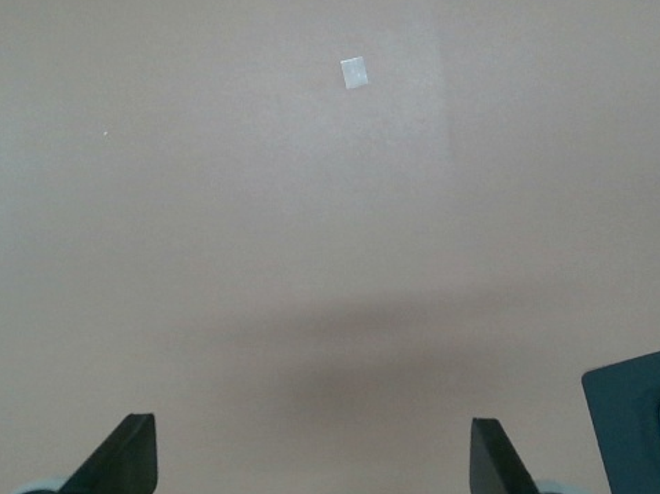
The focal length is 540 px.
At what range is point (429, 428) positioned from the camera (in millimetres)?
596

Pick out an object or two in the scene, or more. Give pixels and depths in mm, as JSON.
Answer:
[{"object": "table", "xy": [313, 449], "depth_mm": 609}]

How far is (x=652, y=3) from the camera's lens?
0.525 metres

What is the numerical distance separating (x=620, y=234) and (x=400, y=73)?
0.291m

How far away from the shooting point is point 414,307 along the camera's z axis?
58.2cm

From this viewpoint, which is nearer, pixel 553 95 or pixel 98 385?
pixel 553 95

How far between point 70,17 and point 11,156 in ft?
0.545

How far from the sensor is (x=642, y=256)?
1.827 feet

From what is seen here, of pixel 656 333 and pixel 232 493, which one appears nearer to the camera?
pixel 656 333

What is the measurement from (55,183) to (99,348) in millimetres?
191

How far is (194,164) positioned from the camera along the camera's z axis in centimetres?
58.2

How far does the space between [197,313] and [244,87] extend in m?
0.252

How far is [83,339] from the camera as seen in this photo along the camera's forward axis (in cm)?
61.4

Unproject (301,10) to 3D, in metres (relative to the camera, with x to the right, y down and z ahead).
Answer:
(-0.030, -0.250, 0.553)

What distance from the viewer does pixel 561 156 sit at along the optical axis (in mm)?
551

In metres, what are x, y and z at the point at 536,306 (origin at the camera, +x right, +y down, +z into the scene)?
(0.224, 0.064, 0.572)

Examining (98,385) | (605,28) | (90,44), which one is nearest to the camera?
(605,28)

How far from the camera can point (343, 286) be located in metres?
0.585
